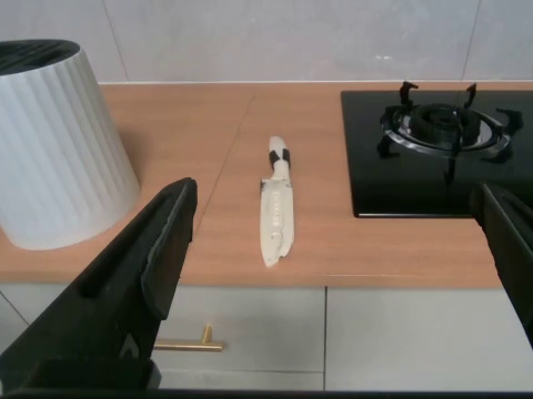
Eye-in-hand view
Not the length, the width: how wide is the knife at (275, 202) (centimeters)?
Approximately 4.1 cm.
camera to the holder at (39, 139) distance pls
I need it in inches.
It's about 14.0 in away.
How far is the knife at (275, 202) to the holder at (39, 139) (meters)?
Approximately 0.249 m.
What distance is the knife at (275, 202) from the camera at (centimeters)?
It's 43.2 cm away.
